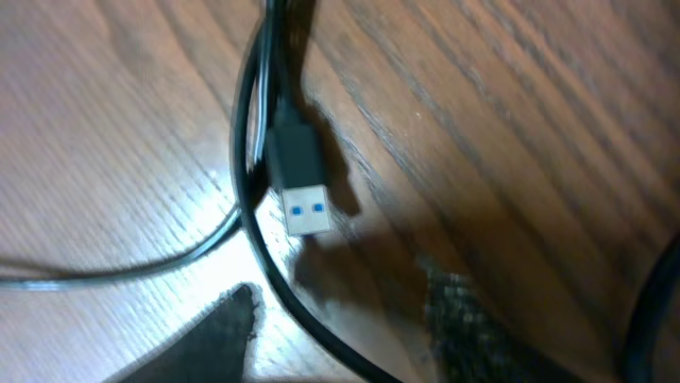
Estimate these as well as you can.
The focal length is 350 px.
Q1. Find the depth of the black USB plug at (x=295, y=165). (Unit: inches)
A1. 3.7 inches

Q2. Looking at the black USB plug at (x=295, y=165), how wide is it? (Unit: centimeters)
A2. 1.6 centimeters

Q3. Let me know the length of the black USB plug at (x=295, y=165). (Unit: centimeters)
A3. 3.6 centimeters

